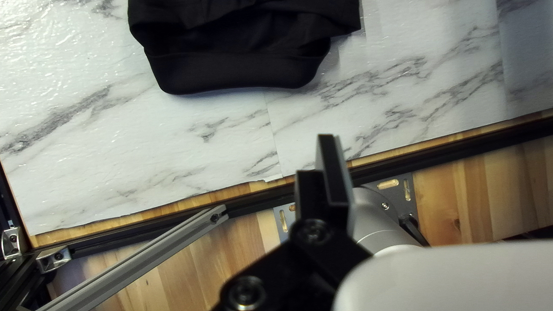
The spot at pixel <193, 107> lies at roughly fifty-two centimetres from the camera.
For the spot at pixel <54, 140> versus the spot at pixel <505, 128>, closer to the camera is the spot at pixel <54, 140>.
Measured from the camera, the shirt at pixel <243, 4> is forty-seven centimetres away.
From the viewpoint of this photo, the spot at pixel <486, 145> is fifty-eight centimetres away.
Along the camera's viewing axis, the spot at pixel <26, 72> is forty-eight centimetres out.
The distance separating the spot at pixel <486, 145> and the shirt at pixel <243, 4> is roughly thirty-six centimetres.
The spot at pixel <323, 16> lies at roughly forty-nine centimetres from the camera.
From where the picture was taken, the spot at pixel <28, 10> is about forty-seven centimetres away.
